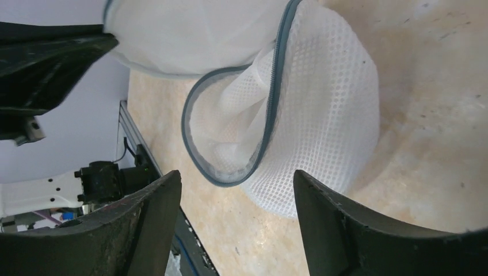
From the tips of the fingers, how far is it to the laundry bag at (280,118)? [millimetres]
Looks like 50 millimetres.
